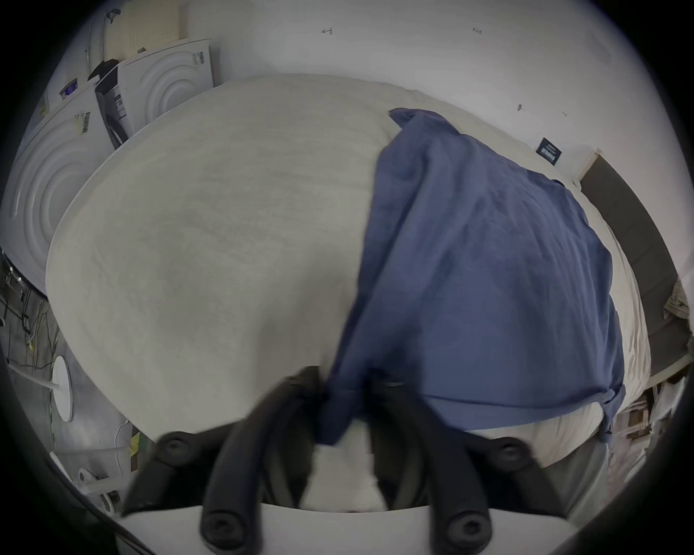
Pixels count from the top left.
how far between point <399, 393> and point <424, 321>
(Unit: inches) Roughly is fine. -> I get 3 in.
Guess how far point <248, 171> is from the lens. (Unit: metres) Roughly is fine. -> 0.19 m or so.
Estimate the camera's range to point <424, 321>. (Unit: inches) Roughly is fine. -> 6 in or so.
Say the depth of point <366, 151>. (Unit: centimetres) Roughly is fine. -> Estimated at 23 cm.
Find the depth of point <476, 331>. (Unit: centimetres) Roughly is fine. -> It's roughly 15 cm from the lens.
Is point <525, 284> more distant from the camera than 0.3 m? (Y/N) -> N
